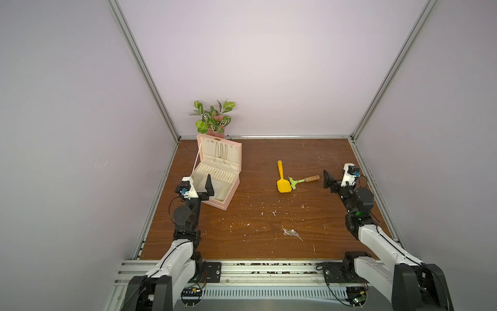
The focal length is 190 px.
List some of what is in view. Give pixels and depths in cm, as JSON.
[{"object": "silver pearl jewelry chain", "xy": [292, 232], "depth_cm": 85.2}, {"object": "green rake wooden handle", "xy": [293, 183], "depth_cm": 101.5}, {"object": "yellow toy shovel", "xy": [283, 185], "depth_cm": 99.8}, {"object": "potted plant pink vase", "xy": [212, 122], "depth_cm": 90.6}]
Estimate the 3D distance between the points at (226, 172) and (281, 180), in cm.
30.0
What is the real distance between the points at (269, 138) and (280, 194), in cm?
42.3
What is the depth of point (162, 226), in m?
0.88
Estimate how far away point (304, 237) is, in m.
0.84
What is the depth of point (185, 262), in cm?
61.8
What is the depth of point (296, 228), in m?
0.87
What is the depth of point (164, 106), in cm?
107.7
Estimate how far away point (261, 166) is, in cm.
109.9
